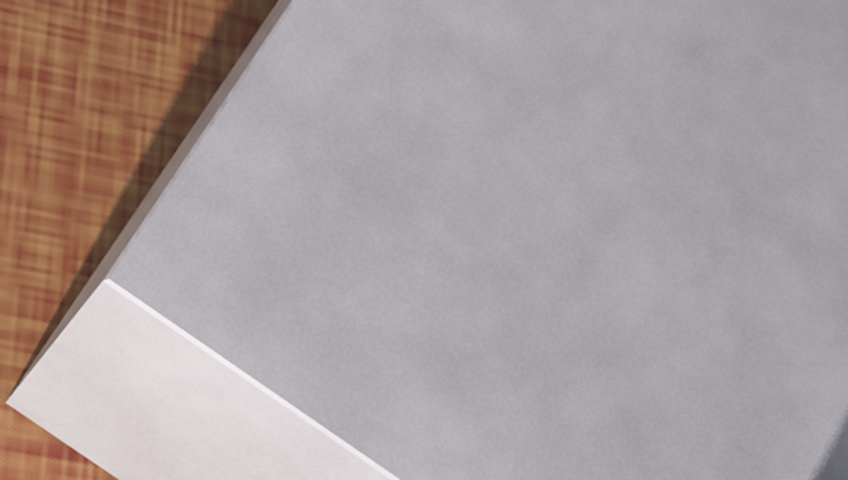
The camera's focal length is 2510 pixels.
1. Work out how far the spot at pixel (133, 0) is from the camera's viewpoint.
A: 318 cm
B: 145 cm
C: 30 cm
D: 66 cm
D
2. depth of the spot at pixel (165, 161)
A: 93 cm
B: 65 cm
B
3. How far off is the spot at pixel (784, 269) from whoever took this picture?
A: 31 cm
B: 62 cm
B
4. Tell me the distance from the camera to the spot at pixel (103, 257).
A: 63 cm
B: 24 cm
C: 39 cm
A
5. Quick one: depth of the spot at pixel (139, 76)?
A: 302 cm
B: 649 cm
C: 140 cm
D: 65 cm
D
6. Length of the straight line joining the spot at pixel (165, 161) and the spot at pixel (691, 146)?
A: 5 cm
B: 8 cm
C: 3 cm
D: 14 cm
D
